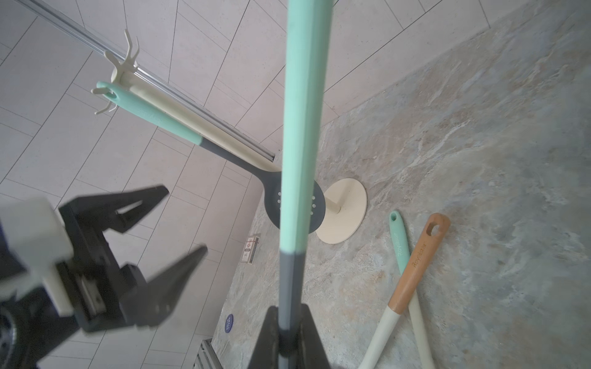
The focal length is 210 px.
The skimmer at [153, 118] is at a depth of 25.3 cm.
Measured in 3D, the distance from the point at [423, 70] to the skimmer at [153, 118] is 48.4 cm.
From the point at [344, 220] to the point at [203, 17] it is 54.1 cm.
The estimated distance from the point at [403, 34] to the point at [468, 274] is 39.7 cm.
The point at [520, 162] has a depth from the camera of 24.0 cm.
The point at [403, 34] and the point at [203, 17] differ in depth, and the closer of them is the point at [403, 34].
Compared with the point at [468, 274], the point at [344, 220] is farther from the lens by 18.4 cm.
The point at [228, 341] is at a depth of 61.7 cm.
